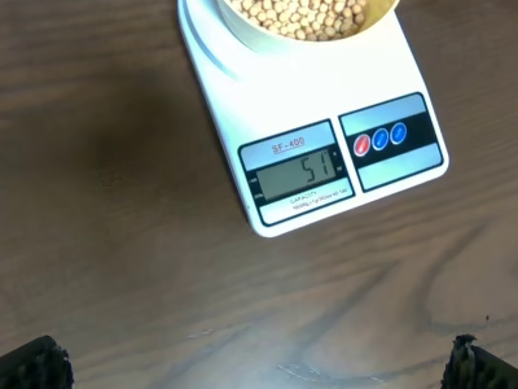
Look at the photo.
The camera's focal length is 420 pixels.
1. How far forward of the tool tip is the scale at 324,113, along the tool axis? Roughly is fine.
roughly 0.21 m
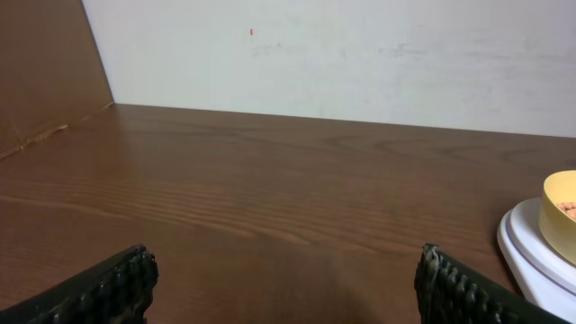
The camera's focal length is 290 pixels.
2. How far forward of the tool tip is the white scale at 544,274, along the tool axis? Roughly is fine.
roughly 0.11 m
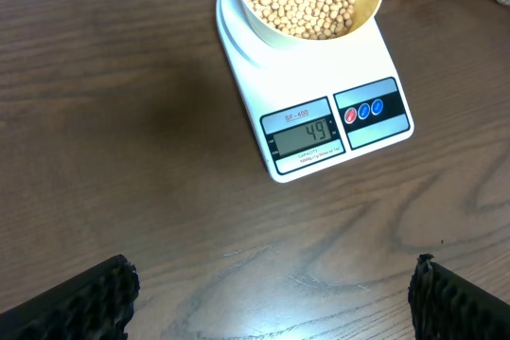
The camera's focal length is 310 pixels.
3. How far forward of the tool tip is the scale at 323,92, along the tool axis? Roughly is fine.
roughly 0.21 m
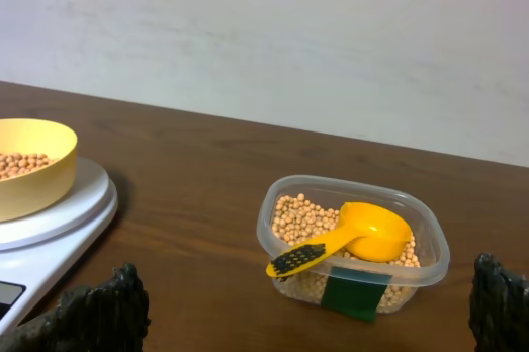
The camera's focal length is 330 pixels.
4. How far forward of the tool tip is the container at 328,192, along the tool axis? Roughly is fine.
roughly 0.23 m
